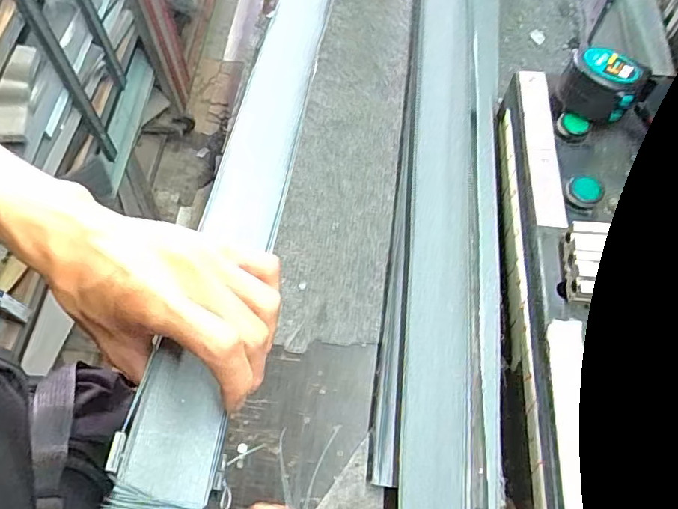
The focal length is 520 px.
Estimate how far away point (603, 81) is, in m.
0.429
